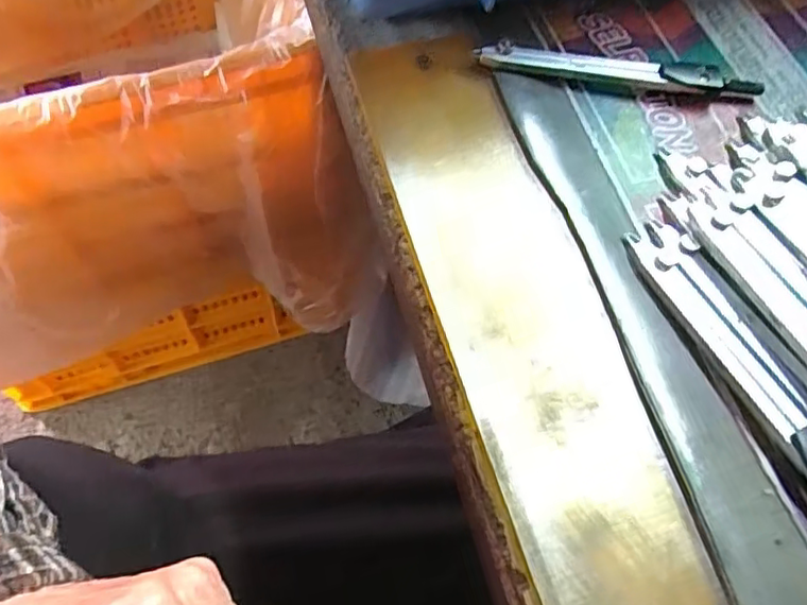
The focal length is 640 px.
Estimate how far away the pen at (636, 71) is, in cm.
25.7
